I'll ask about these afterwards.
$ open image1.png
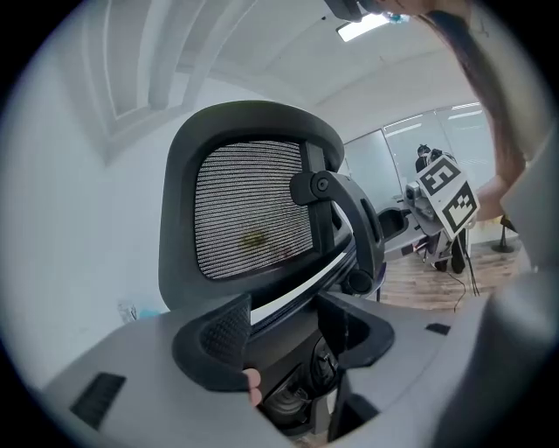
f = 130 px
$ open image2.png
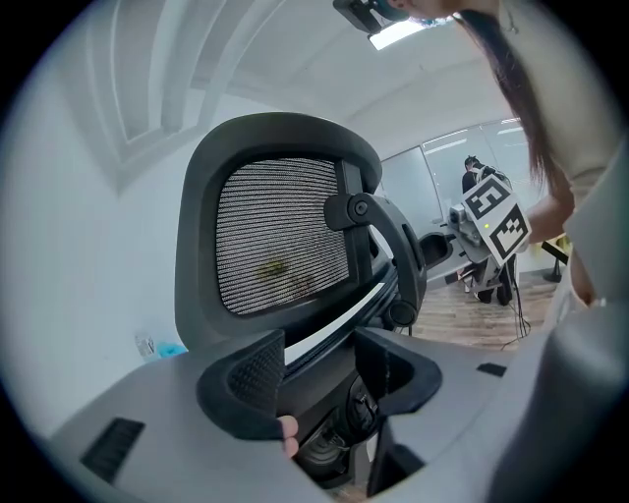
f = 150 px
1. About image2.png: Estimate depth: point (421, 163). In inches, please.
72.2
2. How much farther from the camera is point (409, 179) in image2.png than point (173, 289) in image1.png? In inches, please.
76.5
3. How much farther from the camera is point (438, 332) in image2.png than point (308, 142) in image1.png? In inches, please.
40.1
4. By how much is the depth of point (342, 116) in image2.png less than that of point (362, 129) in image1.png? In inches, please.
9.4
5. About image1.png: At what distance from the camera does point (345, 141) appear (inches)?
85.0
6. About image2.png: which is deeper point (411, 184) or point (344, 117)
point (411, 184)
